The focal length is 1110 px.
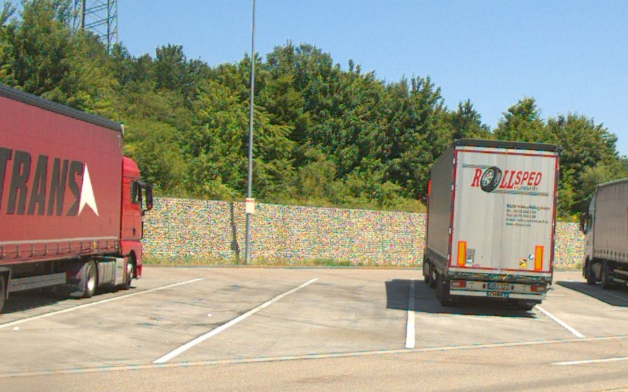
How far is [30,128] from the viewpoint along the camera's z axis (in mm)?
22233

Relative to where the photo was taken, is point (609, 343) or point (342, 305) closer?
point (609, 343)

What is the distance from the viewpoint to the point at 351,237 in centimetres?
5326

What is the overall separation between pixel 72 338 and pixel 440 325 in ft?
26.4

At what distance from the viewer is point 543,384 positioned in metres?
12.9

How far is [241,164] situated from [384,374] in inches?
1520

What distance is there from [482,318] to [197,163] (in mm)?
27088

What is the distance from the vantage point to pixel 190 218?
47.6 meters

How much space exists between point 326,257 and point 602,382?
3893cm

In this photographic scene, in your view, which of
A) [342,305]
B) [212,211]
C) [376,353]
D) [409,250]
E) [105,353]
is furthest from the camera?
[409,250]

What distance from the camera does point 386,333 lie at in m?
21.0

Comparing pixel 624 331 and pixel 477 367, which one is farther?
pixel 624 331

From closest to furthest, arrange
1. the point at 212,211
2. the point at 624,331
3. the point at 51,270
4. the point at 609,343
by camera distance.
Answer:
the point at 609,343 < the point at 624,331 < the point at 51,270 < the point at 212,211

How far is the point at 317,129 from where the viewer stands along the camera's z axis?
5678 centimetres

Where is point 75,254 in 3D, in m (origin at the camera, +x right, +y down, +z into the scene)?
(-5.20, 1.25, 25.13)

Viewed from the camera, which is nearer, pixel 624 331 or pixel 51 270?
pixel 624 331

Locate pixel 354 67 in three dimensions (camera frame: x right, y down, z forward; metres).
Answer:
(2.26, -6.74, 62.03)

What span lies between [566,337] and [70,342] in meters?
9.73

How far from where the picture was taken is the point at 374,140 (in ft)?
192

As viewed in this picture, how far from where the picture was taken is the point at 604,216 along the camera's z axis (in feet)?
139

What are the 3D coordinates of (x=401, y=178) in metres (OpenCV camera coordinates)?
(4.71, -0.92, 60.00)

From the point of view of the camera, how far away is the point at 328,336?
65.6 feet

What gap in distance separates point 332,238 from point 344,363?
36.8 m
